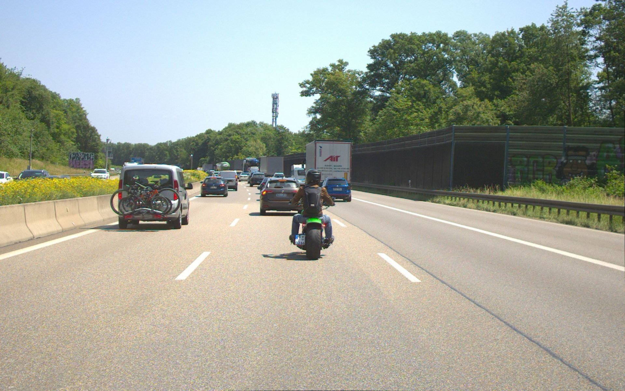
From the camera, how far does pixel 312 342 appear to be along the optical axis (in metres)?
10.5

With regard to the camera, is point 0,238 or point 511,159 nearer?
point 0,238

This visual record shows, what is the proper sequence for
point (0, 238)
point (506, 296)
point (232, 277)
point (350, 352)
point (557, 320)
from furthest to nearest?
point (0, 238) > point (232, 277) > point (506, 296) > point (557, 320) > point (350, 352)

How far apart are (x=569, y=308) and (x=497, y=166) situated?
190ft

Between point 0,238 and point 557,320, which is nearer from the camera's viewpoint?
point 557,320

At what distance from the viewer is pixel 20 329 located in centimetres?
1113

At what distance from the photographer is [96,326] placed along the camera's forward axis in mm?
11375

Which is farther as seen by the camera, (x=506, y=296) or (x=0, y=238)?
(x=0, y=238)

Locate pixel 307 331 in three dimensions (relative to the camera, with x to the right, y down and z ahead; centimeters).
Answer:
(-3, 139, 1119)

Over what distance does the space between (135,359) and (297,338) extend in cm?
193

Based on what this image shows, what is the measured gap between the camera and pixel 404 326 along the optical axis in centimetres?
1158

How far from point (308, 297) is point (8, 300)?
12.3ft

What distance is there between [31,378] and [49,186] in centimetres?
2231

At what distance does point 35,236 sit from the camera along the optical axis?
994 inches

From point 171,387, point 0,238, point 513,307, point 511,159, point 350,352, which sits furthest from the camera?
point 511,159

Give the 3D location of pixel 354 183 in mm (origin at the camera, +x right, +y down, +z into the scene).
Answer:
(3064, -539, 77383)

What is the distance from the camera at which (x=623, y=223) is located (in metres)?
34.2

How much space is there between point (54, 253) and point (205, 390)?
14.4 m

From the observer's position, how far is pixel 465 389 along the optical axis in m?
8.20

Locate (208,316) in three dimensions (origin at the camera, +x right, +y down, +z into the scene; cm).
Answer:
(-113, 137, 1235)

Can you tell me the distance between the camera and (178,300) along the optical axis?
45.3ft

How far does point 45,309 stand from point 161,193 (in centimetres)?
1712

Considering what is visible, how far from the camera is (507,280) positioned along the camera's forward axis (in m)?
16.9
